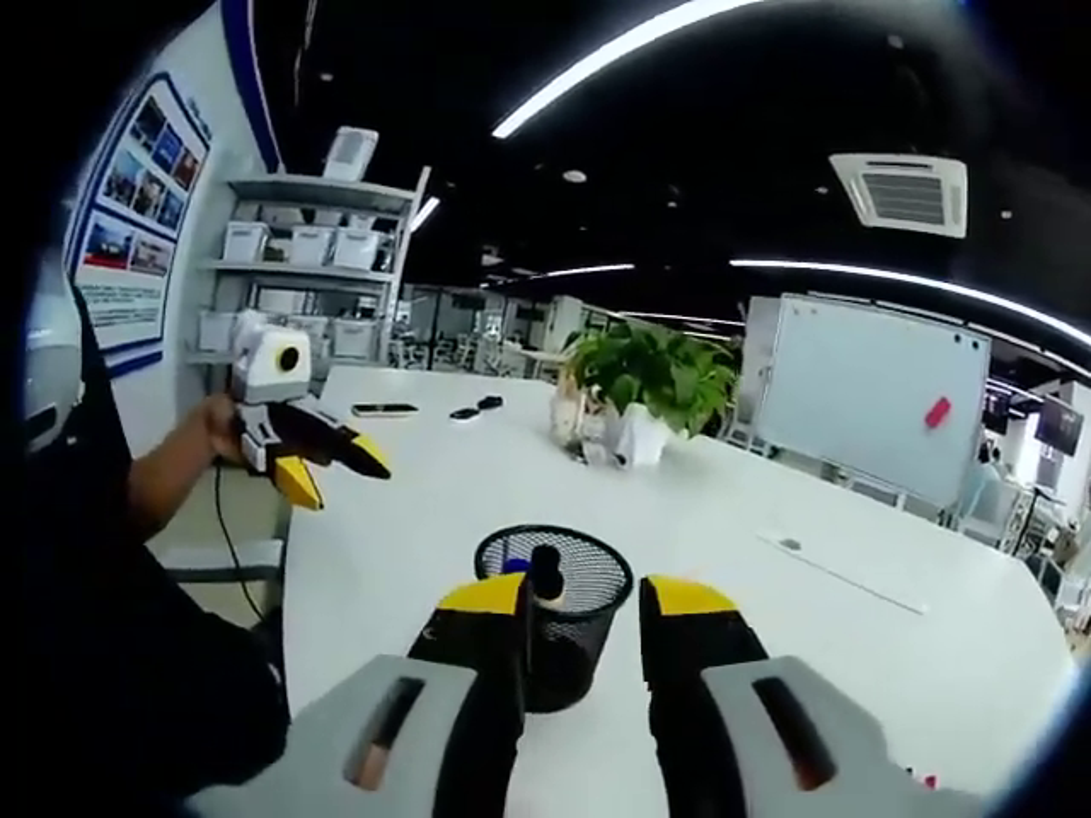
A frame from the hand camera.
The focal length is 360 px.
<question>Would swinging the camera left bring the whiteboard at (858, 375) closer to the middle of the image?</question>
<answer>no</answer>
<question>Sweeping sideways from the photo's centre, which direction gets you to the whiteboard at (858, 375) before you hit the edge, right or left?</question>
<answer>right</answer>
